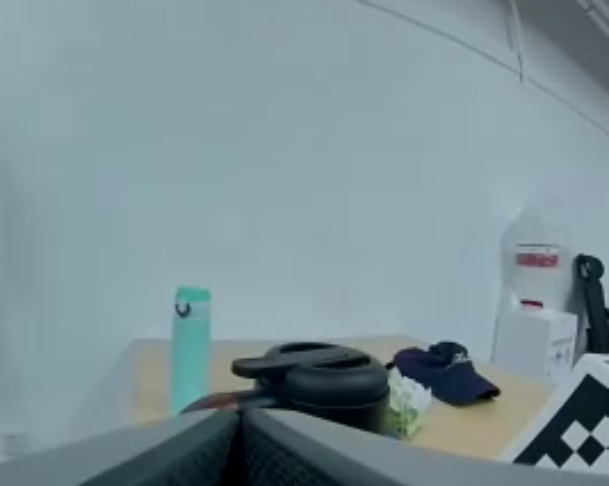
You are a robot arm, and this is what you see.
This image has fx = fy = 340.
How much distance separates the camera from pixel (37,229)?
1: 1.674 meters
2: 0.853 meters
2: 0.853 meters
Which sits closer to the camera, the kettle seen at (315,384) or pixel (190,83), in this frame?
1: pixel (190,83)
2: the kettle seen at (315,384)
2: the kettle seen at (315,384)
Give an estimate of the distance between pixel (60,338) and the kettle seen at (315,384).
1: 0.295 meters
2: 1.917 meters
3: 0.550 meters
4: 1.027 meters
4: 1.027 meters
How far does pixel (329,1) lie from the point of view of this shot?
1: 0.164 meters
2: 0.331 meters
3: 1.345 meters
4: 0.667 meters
3: 1.345 meters
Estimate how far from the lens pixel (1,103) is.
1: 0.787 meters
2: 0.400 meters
1: 0.787 meters
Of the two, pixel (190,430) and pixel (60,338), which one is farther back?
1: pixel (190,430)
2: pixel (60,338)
2: pixel (60,338)
